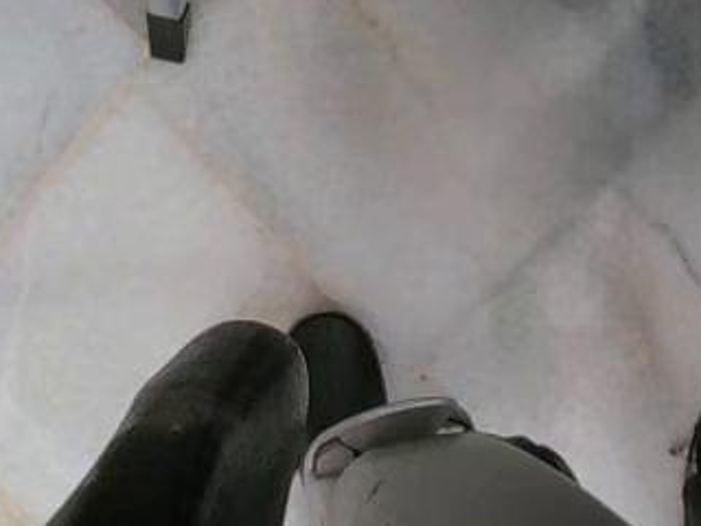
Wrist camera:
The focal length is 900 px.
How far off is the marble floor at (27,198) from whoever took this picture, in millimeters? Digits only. 626
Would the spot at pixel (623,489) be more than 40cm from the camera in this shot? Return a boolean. True
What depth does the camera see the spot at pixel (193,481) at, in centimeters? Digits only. 6.9
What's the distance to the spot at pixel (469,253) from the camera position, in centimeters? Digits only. 63.4
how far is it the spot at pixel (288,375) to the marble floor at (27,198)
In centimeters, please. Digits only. 56.8
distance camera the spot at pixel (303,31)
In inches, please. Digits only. 24.7
